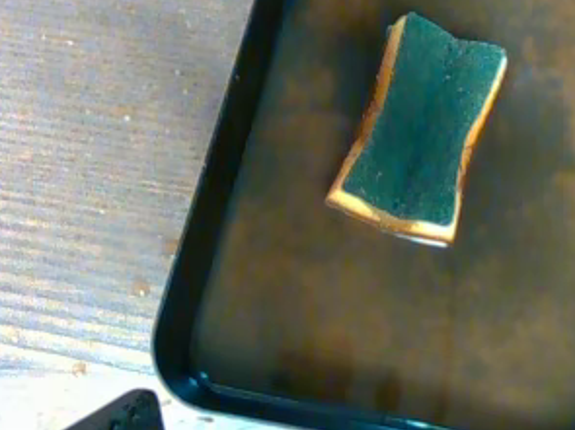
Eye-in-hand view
Given 20 cm, is the spot at <225, 191> nearer the camera than that?
Answer:
No.
Given 11 cm, is the spot at <88, 341> nearer the camera than that?
Answer:
No.
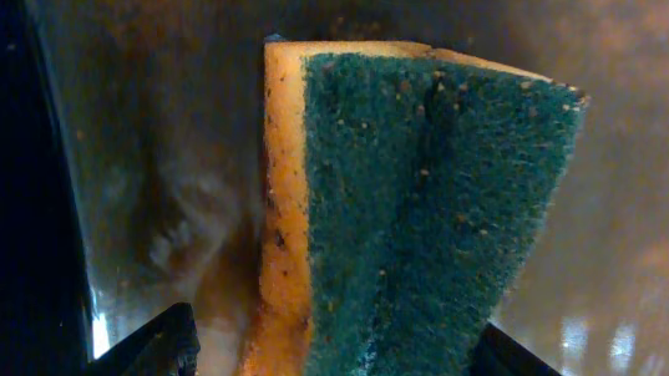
Given 20 cm, is the spot at <252, 194> nearer the camera than that?
Answer:
Yes.
Given 20 cm, is the spot at <189, 102> nearer the camera than that?
Answer:
Yes.
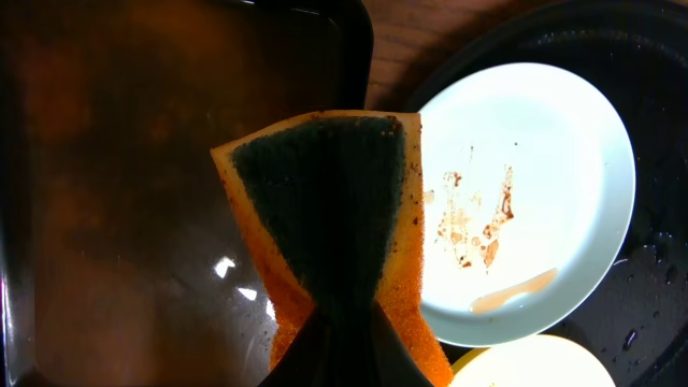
Given 10 cm, is the spot at <462, 120> nearer the camera than that?
Answer:
No.
Given 50 cm, is the spot at <484, 314> nearer the camera than that?
Answer:
Yes.
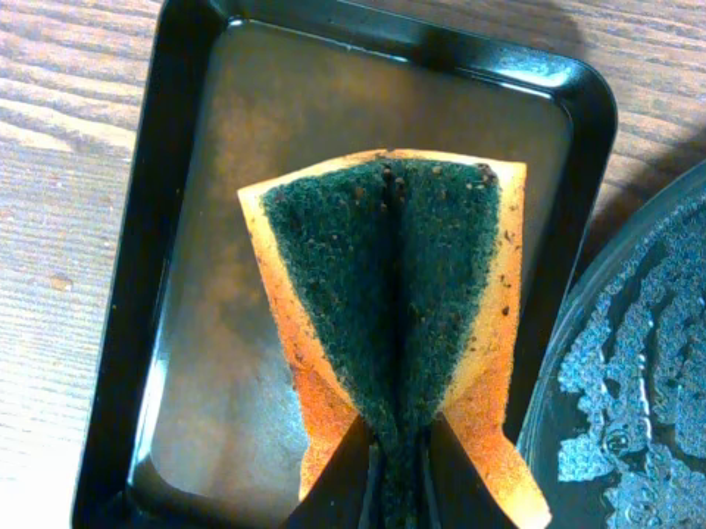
Given 60 cm, is the spot at <225, 476> nearer the camera than that?
Answer:
Yes.
Given 40 cm, is the spot at <669, 156> nearer the camera than that?
Answer:
Yes.
